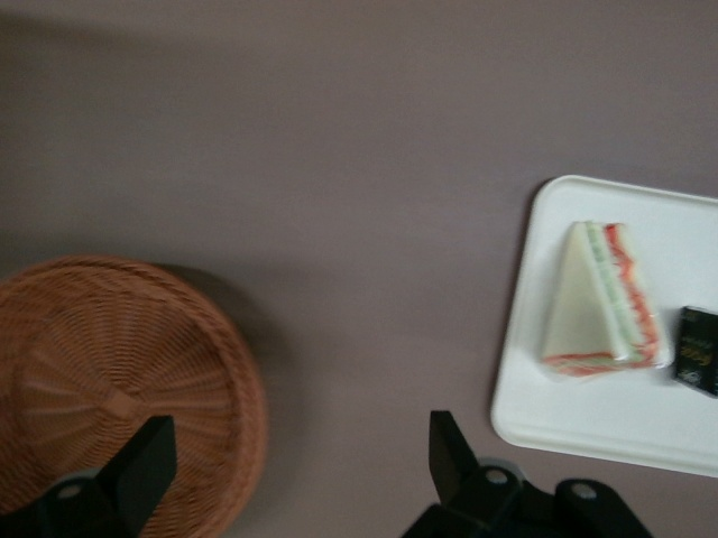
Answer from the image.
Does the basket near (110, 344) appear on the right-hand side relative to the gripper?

no

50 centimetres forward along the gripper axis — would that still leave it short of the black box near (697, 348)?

no

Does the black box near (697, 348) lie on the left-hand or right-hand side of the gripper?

right

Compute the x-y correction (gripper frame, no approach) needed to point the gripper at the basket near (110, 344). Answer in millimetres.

230 millimetres to the left, 58 millimetres down

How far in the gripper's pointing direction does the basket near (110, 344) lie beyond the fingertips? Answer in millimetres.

251 millimetres

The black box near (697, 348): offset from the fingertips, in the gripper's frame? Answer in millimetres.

318 millimetres to the right, 52 millimetres down, 222 millimetres forward

